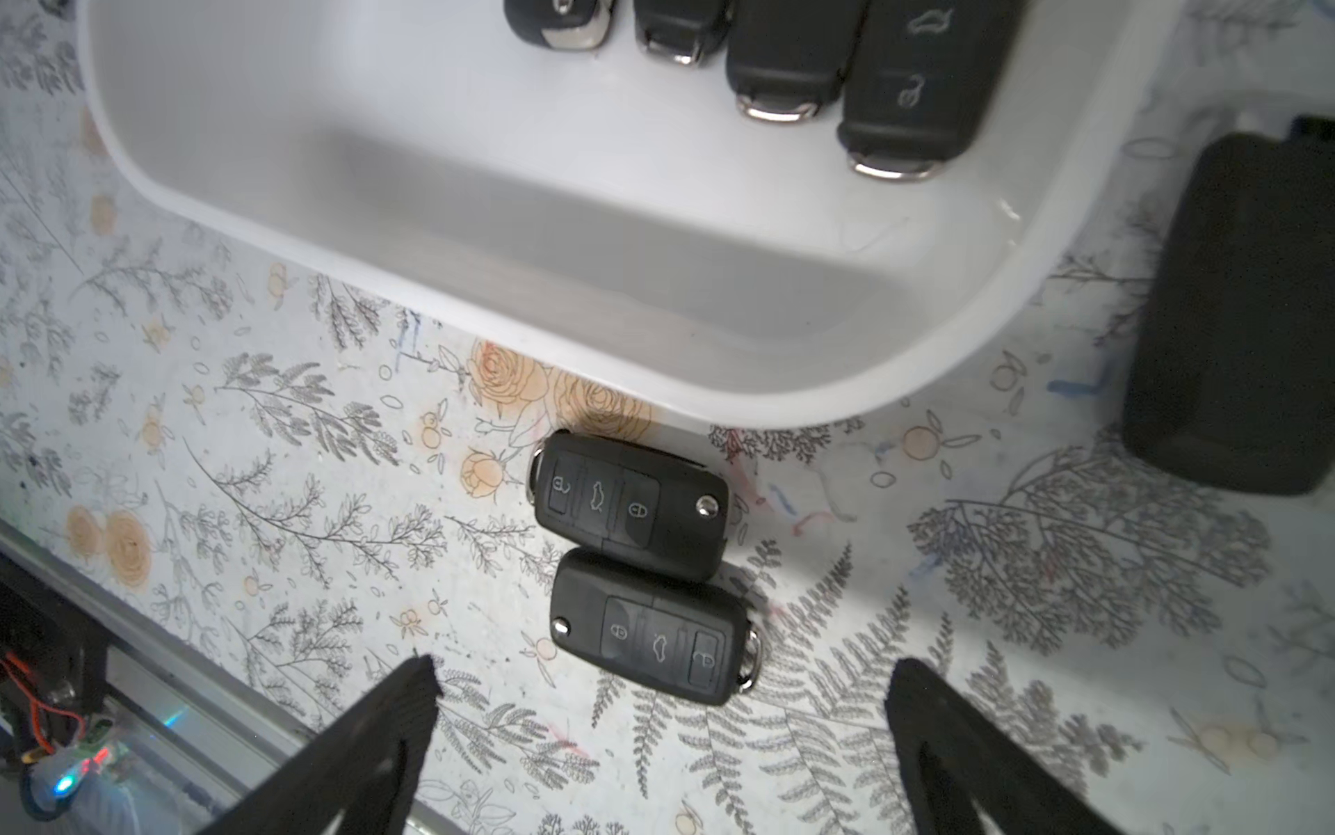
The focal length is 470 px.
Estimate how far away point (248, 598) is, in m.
0.225
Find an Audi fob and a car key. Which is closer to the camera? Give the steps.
Audi fob: at (934, 47), depth ≈ 10.8 cm
Car key: at (637, 502), depth ≈ 14.3 cm
Compare the depths: 10.8 < 14.3
Answer: Audi fob
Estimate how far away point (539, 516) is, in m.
0.155
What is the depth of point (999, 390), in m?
0.126
